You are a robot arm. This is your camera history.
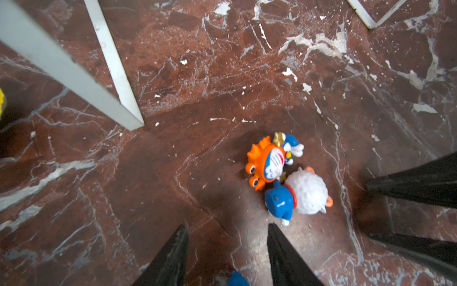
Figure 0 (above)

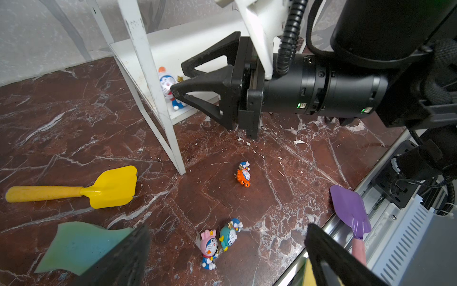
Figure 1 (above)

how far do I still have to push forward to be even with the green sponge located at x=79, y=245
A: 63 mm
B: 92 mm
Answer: B
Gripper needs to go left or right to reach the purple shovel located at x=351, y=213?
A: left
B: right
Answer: B
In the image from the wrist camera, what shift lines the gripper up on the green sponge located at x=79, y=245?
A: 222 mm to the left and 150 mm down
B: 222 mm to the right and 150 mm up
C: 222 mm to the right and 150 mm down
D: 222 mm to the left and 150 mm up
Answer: A
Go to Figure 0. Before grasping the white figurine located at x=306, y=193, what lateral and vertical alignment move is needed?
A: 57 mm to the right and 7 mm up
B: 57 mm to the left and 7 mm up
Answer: A
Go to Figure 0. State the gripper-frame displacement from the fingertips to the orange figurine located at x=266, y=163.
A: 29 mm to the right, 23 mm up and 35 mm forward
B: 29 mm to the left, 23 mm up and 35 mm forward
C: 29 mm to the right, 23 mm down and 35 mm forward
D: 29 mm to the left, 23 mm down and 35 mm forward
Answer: A
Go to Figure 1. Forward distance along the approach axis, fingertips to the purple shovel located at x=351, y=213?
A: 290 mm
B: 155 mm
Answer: B
